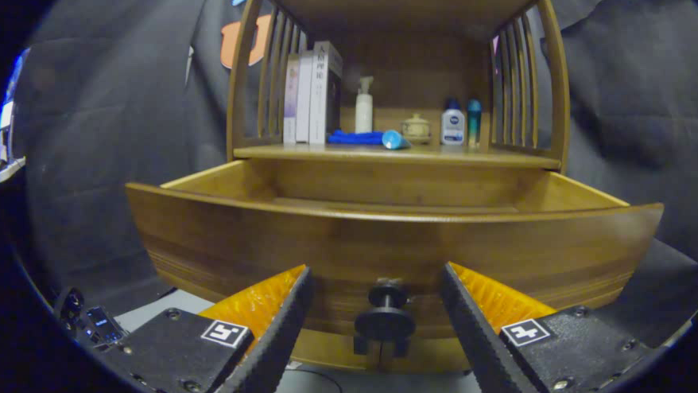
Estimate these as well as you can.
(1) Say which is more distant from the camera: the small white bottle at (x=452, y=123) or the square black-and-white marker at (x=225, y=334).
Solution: small white bottle
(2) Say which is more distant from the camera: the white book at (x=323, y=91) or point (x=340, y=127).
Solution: point (x=340, y=127)
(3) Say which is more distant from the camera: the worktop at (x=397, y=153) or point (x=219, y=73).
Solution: point (x=219, y=73)
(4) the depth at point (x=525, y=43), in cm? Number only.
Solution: 35
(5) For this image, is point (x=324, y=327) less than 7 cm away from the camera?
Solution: No
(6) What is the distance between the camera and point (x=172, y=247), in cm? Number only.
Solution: 18
